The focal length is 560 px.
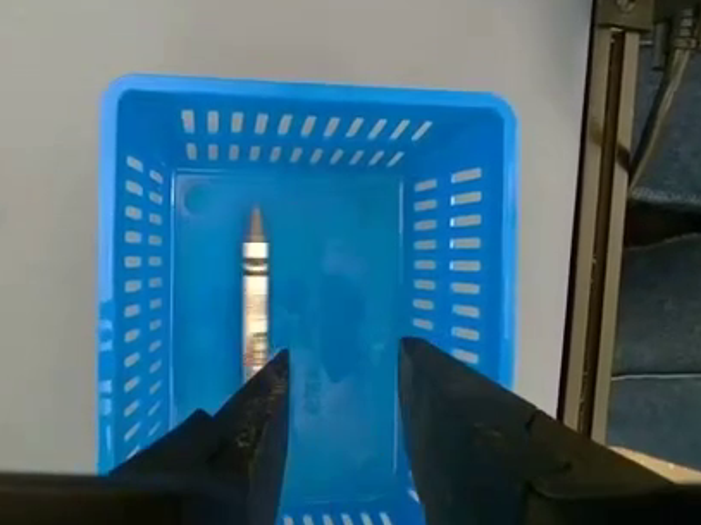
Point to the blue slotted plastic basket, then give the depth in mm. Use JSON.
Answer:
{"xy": [133, 300], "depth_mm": 151}

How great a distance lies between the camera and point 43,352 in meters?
0.18

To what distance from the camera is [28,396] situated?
0.18 metres

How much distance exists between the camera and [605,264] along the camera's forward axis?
9.44 inches

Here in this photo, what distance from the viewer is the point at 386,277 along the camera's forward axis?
21.2cm

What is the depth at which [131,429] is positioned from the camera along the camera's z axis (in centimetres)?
14.9

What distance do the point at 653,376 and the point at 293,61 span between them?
1.235 feet

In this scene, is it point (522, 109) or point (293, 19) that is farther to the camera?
point (522, 109)

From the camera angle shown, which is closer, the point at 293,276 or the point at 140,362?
the point at 140,362

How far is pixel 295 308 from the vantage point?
8.04 inches

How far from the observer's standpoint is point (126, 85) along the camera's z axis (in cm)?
13.5

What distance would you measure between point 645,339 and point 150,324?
15.41 inches

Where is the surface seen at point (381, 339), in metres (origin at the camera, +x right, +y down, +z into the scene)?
(0.011, 0.029, 0.212)

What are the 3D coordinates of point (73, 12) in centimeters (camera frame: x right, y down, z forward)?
(-9.7, -8.8, 18.5)

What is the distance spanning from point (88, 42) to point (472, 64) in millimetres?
144

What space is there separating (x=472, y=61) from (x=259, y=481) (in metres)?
0.20

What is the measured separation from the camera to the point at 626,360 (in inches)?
17.49
